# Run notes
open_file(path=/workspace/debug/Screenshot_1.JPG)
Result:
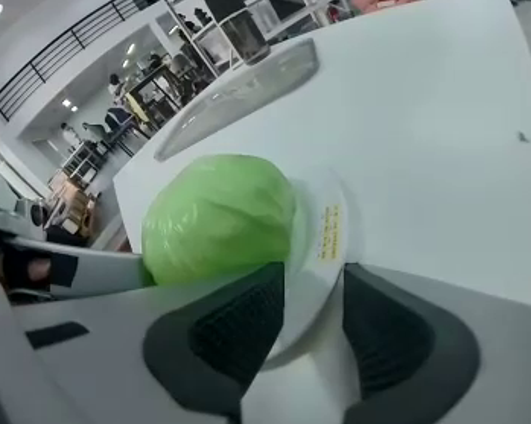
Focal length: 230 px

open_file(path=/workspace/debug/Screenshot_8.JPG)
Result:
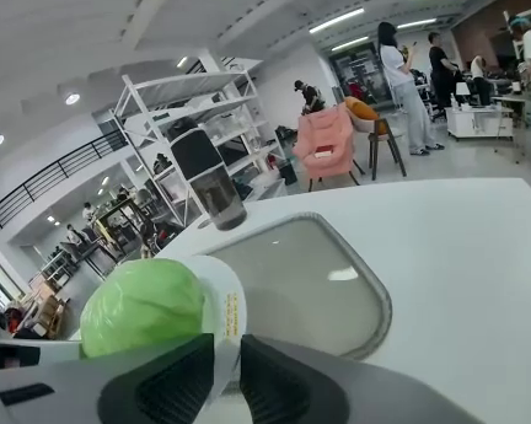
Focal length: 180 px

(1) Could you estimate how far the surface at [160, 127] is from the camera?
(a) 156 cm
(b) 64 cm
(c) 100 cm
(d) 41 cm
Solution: a
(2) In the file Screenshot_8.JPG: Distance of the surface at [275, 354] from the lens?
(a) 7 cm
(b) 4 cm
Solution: a
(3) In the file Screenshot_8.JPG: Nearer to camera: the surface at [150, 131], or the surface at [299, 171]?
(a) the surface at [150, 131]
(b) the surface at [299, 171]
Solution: a
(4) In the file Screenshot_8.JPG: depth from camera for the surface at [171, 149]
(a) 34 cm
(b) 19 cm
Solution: a
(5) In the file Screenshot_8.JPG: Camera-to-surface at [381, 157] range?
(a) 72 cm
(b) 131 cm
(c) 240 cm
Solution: c
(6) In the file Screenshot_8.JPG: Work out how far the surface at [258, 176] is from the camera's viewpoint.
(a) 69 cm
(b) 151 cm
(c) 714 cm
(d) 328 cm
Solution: d
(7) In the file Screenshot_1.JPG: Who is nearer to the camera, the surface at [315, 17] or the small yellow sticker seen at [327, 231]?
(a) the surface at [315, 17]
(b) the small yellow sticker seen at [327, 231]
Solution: b
